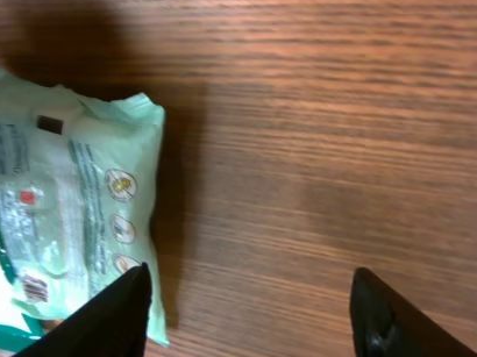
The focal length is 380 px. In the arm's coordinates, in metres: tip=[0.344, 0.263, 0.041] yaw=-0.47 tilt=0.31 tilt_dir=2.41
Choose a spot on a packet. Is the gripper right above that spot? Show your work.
Packet: at (69, 145)
Spot straight below the gripper: (291, 195)
Offset right in the image ≈ -0.079 m
Offset up in the image ≈ 0.018 m
Image right, in the arm's axes = (cos(yaw), sin(yaw)) = (cos(-0.47), sin(-0.47)) = (0.892, -0.453)
Image up, in the arm's axes = (-sin(yaw), cos(yaw)) = (0.453, 0.892)
Move = offset right × image right + offset up × image up = -0.079 × (0.892, -0.453) + 0.018 × (0.453, 0.892) = (-0.062, 0.052) m
Goal = tip + move = (0.344, 0.263) + (-0.062, 0.052) = (0.282, 0.315) m
Distance to move = √((-0.062)² + 0.052²) = 0.081 m
Lined up (within 0.02 m)? 0.081 ≥ 0.02, so no
